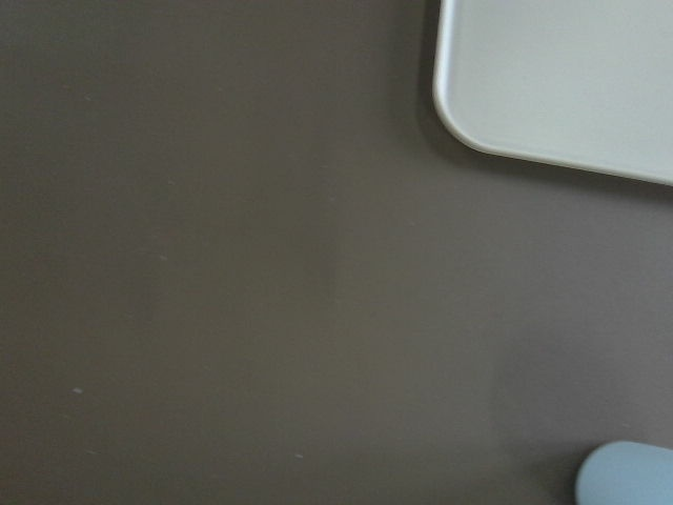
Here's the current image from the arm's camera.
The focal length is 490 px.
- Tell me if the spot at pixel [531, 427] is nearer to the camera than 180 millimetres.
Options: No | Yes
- No
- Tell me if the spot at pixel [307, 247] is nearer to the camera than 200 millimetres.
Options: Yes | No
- No
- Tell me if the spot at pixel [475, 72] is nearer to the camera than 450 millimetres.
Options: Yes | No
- Yes
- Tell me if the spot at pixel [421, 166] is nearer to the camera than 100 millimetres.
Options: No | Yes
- No
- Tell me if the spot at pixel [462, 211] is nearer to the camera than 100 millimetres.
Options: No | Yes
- No
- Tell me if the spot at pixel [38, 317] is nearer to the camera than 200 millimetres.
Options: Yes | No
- No
